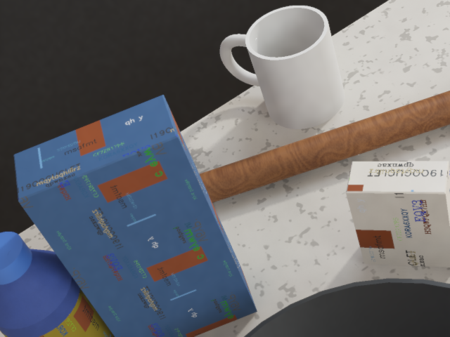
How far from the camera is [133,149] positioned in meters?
0.436

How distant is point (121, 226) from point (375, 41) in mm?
347

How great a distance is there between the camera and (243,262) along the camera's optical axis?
1.931 feet

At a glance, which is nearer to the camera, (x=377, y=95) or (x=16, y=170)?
(x=16, y=170)

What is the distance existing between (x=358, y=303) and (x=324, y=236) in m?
0.094

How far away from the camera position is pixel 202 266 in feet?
1.670

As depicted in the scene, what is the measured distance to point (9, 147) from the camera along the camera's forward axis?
94.9 centimetres

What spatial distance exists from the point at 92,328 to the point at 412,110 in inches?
11.20

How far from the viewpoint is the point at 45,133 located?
0.964m

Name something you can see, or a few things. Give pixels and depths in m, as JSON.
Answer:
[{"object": "box", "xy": [135, 225], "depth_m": 0.469}]

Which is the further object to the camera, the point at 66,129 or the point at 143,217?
the point at 66,129

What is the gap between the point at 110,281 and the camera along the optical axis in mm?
496

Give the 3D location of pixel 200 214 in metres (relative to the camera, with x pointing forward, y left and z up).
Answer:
(0.478, 0.014, -0.027)

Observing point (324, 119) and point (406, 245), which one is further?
point (324, 119)

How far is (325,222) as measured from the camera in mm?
592

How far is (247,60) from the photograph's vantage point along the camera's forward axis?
1.064m

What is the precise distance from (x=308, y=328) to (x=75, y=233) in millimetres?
156

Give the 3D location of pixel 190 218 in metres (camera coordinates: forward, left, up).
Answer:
(0.478, 0.020, -0.030)
